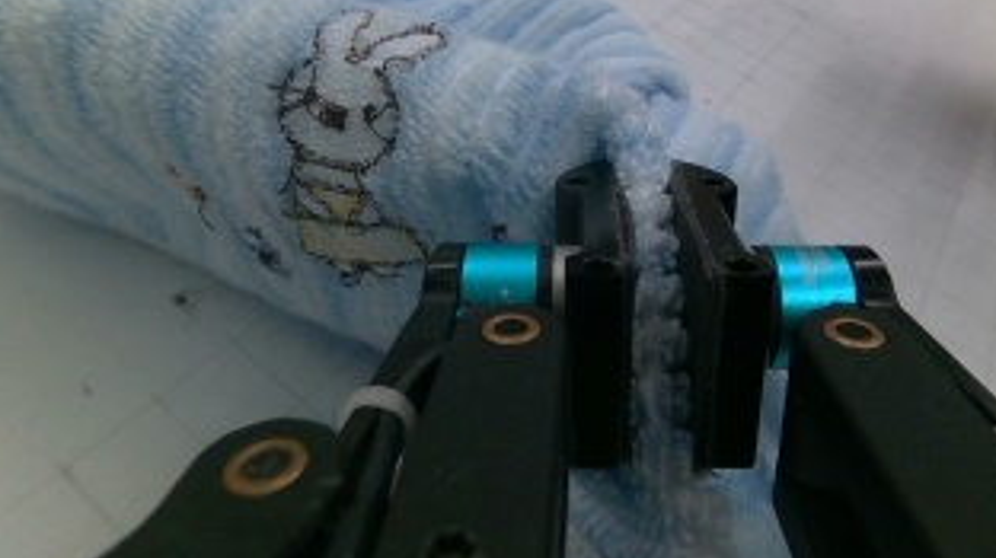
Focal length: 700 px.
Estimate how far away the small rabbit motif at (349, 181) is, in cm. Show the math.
Real span ≈ 5.1 cm
Edges: (341, 275), (365, 11)
Span in the image = √((365 - 341)² + (275 - 11)²) = 265 px
Depth = focal length × real span / span in the image = 700 × 5.1 / 265 = 13.5 cm
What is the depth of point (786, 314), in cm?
8.2
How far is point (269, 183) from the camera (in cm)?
13.6
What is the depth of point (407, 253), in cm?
12.5
